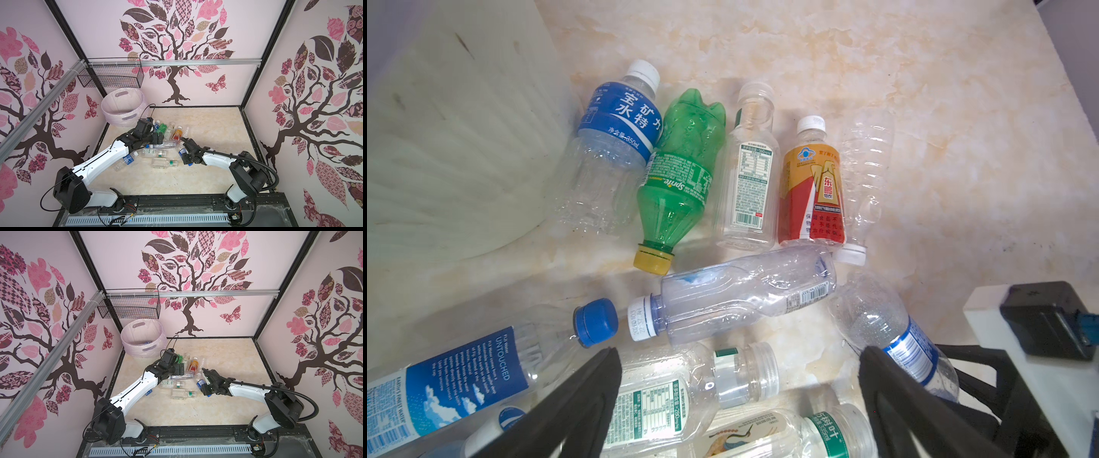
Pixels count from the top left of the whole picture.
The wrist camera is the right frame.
Q1. Sideways and up-down adjustment to point the claw at the green Sprite bottle seen at (680, 175)?
A1. Left 45 mm, up 22 mm.

Q2. The green Sprite bottle seen at (680, 175) — how far ahead of the fingertips along the approach axis?
A2. About 145 mm.

